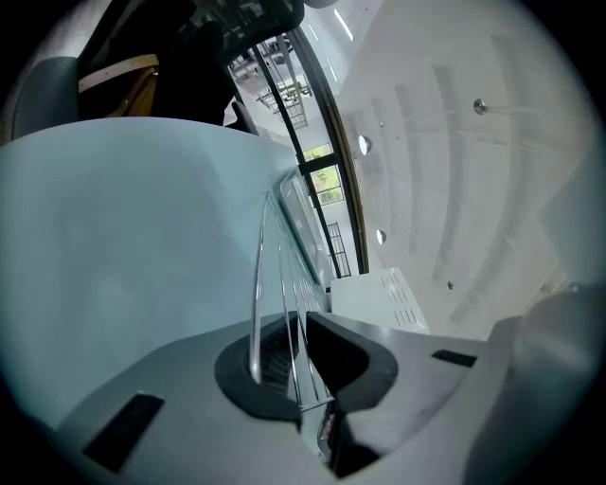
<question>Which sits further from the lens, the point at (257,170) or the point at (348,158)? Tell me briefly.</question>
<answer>That's the point at (348,158).</answer>
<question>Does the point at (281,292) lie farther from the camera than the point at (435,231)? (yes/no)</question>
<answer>No.</answer>
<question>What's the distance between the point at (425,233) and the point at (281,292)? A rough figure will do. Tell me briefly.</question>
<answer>That's roughly 500 centimetres.</answer>
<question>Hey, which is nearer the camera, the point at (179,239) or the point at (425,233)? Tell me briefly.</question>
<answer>The point at (179,239) is nearer the lens.</answer>
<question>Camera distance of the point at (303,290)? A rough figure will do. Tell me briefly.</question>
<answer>About 27 centimetres from the camera.</answer>
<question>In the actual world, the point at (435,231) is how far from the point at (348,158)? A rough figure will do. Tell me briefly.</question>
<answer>My estimate is 425 centimetres.</answer>
